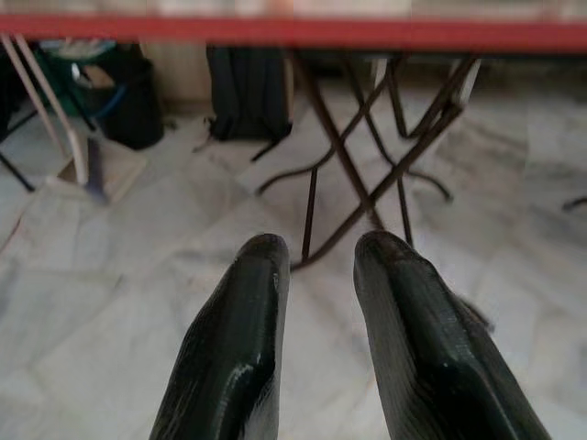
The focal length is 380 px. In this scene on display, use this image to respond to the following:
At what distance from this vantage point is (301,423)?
784 millimetres

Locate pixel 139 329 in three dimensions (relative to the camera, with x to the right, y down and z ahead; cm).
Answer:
(-39.9, 27.5, 93.4)

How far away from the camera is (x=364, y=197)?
0.736 metres

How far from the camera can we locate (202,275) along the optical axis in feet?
3.450

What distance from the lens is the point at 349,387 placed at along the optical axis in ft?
2.732

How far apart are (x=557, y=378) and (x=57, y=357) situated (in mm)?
1168

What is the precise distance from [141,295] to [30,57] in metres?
0.761

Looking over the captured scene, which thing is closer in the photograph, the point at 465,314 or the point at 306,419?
the point at 465,314

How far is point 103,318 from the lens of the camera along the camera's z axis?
95.5 cm

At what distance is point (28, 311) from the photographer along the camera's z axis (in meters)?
0.970

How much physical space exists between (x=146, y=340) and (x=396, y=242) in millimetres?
963

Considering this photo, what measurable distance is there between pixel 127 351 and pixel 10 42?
0.909 m

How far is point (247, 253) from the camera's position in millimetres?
83

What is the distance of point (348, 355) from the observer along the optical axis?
34.76 inches

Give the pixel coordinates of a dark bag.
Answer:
[248,91]

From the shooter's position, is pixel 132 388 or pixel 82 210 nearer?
pixel 132 388

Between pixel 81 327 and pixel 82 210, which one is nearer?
pixel 81 327

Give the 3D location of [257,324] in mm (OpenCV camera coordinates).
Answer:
(-7, 17, 61)
